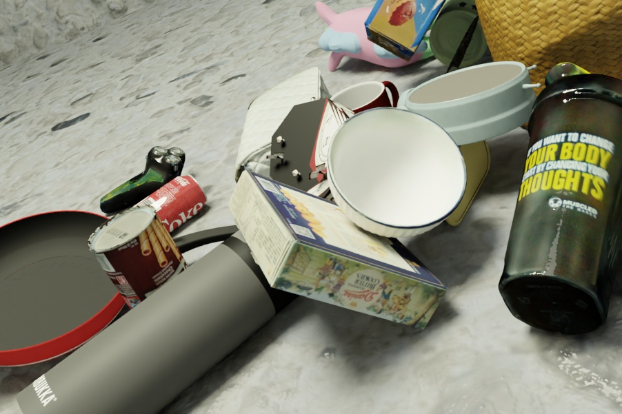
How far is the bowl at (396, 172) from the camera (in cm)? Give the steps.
Endpoints: (327, 172), (466, 172)
Physical size ≈ 12.0 cm
Apparent size = 466 - 327 = 139 px
Focal length ≈ 630 px
Distance from the camera = focal length × physical size / apparent size = 630 × 12.0 / 139 = 54.4 cm
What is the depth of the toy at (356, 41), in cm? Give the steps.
Endpoints: (318, 43), (426, 39)
Physical size ≈ 17.1 cm
Apparent size = √((426 - 318)² + (43 - 39)²) = 108 px
Distance from the camera = focal length × physical size / apparent size = 630 × 17.1 / 108 = 99.8 cm
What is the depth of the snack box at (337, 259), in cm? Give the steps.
Endpoints: (229, 207), (445, 293)
Physical size ≈ 19.2 cm
Apparent size = √((445 - 229)² + (293 - 207)²) = 232 px
Distance from the camera = focal length × physical size / apparent size = 630 × 19.2 / 232 = 52.1 cm
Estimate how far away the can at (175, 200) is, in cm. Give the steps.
Endpoints: (135, 205), (206, 198)
Physical size ≈ 9.0 cm
Apparent size = √((206 - 135)² + (205 - 198)²) = 71 px
Distance from the camera = focal length × physical size / apparent size = 630 × 9.0 / 71 = 79.9 cm
